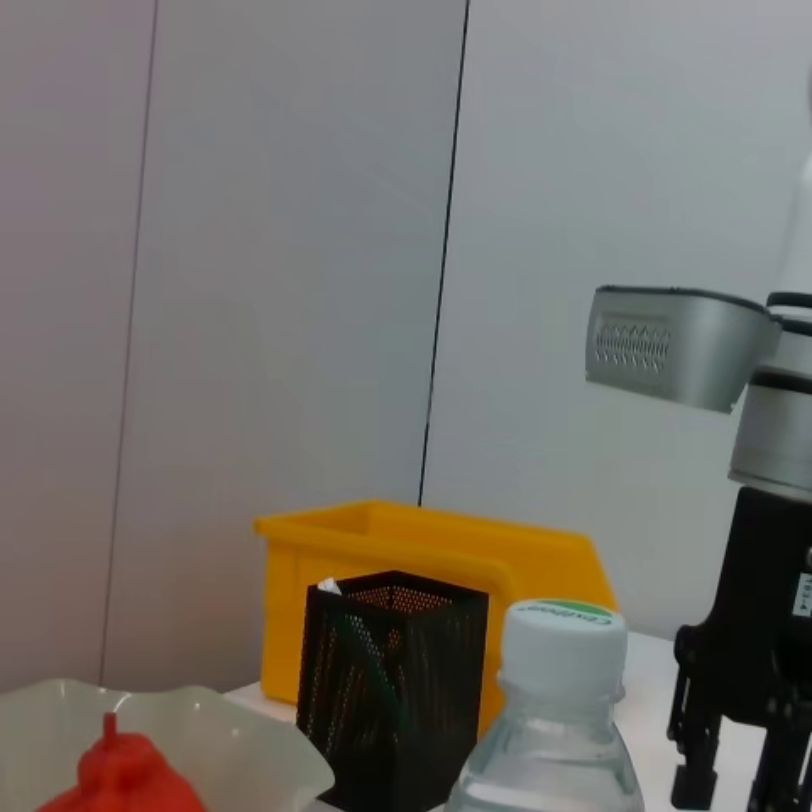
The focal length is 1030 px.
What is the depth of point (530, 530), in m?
0.723
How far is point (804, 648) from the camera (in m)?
0.435
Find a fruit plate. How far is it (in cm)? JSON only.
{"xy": [249, 762], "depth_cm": 48.3}
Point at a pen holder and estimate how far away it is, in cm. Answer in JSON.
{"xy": [393, 655], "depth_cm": 51.0}
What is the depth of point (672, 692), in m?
0.768
